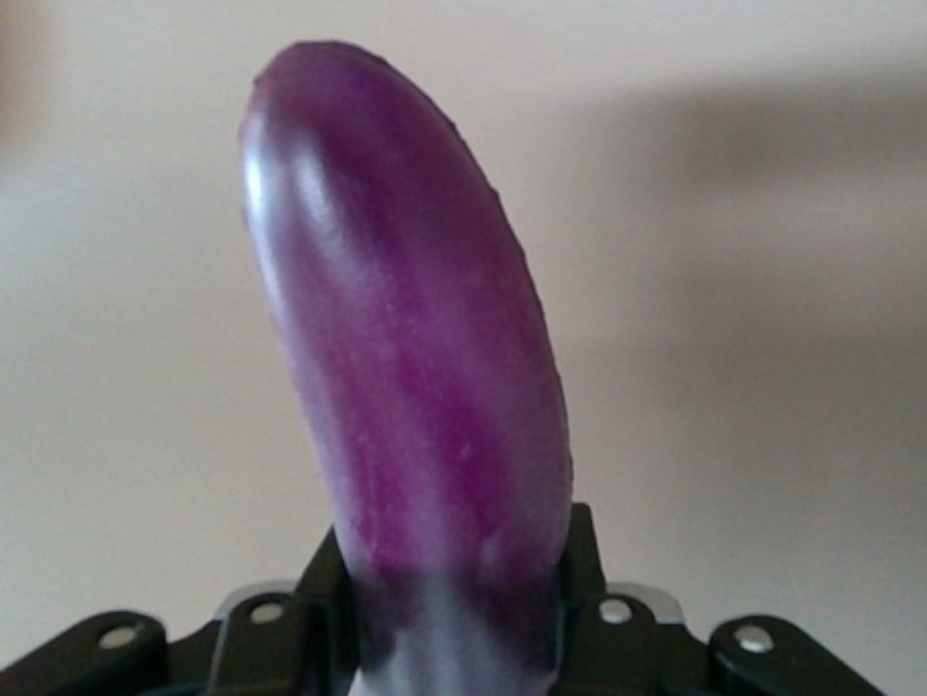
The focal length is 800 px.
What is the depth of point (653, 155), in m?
0.248
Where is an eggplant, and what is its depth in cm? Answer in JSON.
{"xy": [398, 288], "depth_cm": 11.2}
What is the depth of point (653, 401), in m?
0.273
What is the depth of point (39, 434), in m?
0.384
